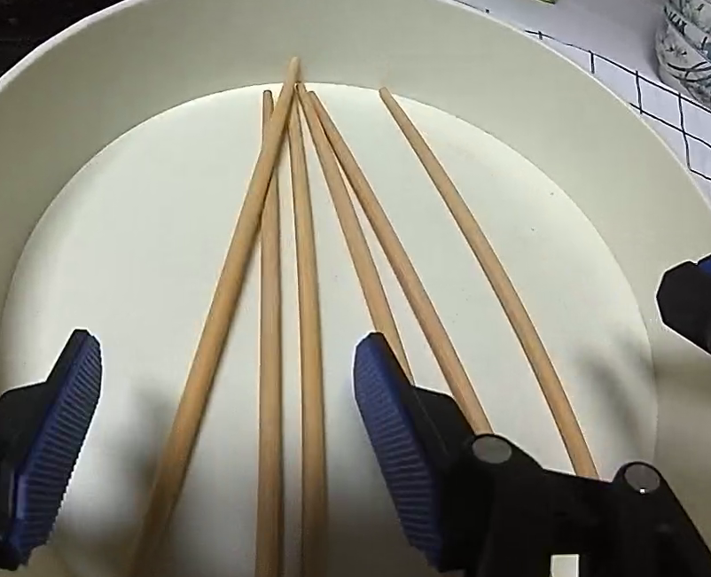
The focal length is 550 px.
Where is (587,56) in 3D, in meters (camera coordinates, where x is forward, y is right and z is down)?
(0.378, 0.194, -0.172)

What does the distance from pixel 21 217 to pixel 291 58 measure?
14.3 cm

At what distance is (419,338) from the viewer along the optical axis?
0.20 metres

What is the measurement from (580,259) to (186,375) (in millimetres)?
177

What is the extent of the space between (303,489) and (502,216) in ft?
0.48

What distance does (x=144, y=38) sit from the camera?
185mm

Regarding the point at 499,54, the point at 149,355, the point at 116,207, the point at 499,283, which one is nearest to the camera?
the point at 149,355

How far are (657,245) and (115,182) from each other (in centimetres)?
23.6

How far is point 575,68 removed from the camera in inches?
8.87

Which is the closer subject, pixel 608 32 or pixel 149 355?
pixel 149 355

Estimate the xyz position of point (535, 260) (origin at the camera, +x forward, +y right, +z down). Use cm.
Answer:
(23.0, 8.0, -1.0)

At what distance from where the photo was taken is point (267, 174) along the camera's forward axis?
20.7 cm

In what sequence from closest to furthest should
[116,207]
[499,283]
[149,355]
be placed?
[149,355] < [116,207] < [499,283]

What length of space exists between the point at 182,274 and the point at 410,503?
0.407 feet

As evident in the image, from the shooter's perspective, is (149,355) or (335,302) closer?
(149,355)

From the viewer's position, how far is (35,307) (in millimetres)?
158

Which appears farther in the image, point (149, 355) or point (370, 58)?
point (370, 58)

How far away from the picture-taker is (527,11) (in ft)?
1.43

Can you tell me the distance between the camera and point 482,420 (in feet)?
0.60

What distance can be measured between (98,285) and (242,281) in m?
0.05

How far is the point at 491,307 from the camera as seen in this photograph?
0.21m

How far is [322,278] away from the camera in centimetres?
19.6

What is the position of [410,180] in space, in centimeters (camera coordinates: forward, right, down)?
(23.5, 2.5, -4.6)
